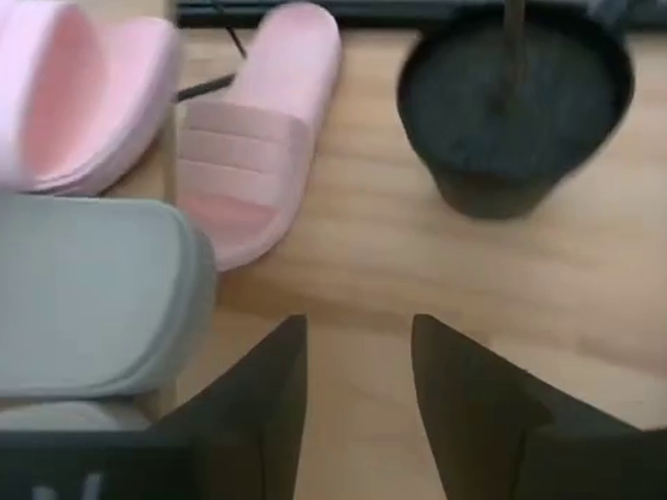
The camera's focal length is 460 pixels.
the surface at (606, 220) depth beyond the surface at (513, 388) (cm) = 25
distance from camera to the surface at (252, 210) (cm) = 36
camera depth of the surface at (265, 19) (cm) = 43
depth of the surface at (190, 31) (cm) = 48
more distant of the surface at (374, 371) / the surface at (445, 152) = surface at (374, 371)
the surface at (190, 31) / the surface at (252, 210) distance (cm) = 25
